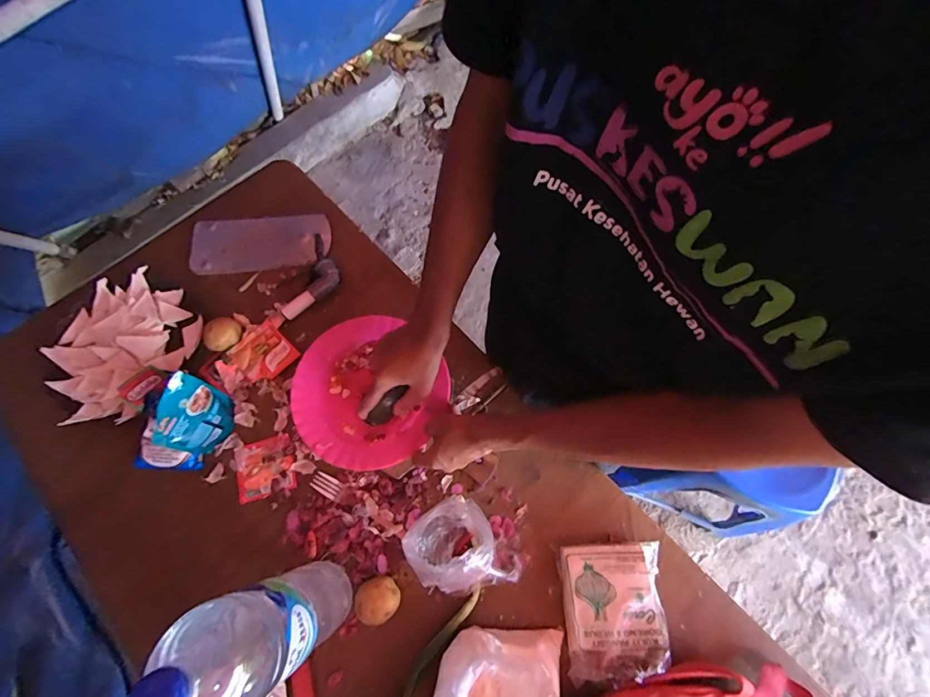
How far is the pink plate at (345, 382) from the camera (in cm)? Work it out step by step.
Endpoints: (290, 392), (451, 392)
Actual size ≈ 23.1 cm
Size in pixels = 451 - 290 = 161 px
Focal length ≈ 420 px
Depth = focal length * actual size / size in pixels = 420 * 23.1 / 161 = 60.3 cm
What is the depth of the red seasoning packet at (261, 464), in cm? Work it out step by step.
Endpoints: (287, 434), (241, 504)
Actual size ≈ 12.0 cm
Size in pixels = sqrt((287 - 241)^2 + (504 - 434)^2) = 84 px
Depth = focal length * actual size / size in pixels = 420 * 12.0 / 84 = 60.0 cm
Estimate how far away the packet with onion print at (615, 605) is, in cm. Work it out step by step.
Endpoints: (614, 543), (615, 688)
Actual size ≈ 17.4 cm
Size in pixels = sqrt((615 - 614)^2 + (688 - 543)^2) = 145 px
Depth = focal length * actual size / size in pixels = 420 * 17.4 / 145 = 50.4 cm
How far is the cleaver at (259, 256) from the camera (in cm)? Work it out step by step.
Endpoints: (190, 269), (338, 269)
Actual size ≈ 24.7 cm
Size in pixels = 338 - 190 = 148 px
Depth = focal length * actual size / size in pixels = 420 * 24.7 / 148 = 70.1 cm
